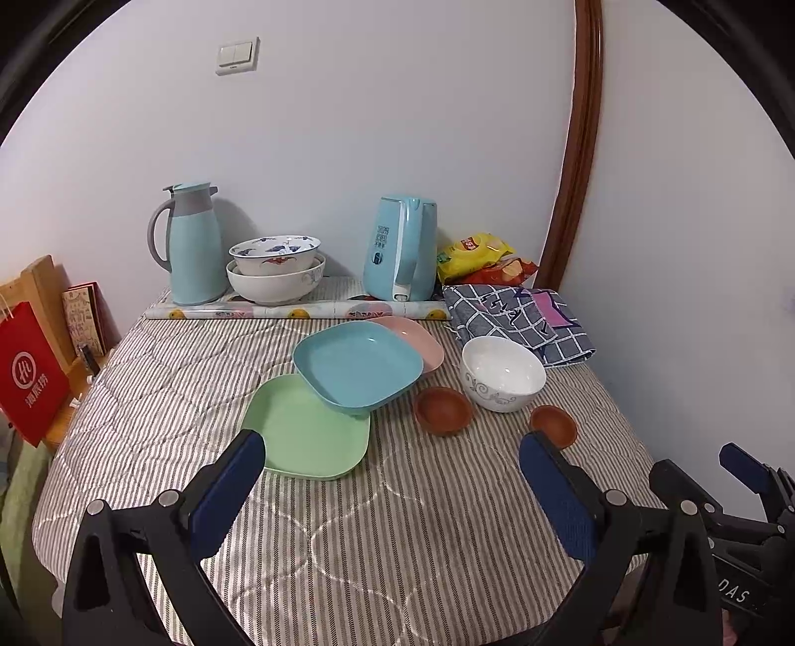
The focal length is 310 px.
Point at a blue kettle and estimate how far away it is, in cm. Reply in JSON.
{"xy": [401, 254], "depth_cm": 48.4}
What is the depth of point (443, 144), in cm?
56.0
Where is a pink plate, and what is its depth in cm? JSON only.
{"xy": [410, 330], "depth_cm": 50.4}
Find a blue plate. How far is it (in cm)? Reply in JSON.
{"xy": [357, 364], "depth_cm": 39.5}
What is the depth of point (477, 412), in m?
0.397
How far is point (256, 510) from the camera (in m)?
0.252
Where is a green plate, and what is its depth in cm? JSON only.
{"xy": [313, 440], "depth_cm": 33.0}
